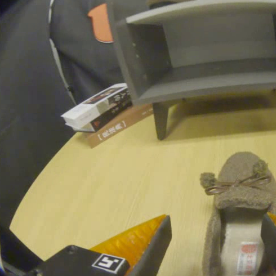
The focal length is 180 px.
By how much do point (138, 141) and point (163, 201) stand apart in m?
0.236

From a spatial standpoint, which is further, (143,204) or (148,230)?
(143,204)

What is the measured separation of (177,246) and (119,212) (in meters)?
0.119

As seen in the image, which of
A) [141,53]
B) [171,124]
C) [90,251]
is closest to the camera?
[90,251]

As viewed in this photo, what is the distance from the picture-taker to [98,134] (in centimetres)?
54.4

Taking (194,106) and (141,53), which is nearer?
(141,53)

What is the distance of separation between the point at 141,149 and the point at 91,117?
203 mm

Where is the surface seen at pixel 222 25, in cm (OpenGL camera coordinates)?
(20.7, 40.8, -41.0)

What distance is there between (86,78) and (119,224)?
2.854ft

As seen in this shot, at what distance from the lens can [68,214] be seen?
31.9 cm

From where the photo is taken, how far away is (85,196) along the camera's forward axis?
348mm

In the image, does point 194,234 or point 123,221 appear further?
point 123,221

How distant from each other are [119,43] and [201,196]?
0.334 meters

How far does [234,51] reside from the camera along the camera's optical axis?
17.72 inches

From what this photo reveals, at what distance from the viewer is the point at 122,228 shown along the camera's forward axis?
0.803ft

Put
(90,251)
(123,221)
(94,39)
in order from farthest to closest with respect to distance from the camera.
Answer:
(94,39), (123,221), (90,251)

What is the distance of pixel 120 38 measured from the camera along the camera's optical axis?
0.297 metres

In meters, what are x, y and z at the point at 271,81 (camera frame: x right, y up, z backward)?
(0.219, 0.122, -0.239)

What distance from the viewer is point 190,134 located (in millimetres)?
408

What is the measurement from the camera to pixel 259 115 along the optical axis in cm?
36.9

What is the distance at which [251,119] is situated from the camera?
36.7 centimetres

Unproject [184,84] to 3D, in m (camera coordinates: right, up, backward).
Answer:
(0.090, 0.128, -0.352)

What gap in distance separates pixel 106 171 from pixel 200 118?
28.4 centimetres
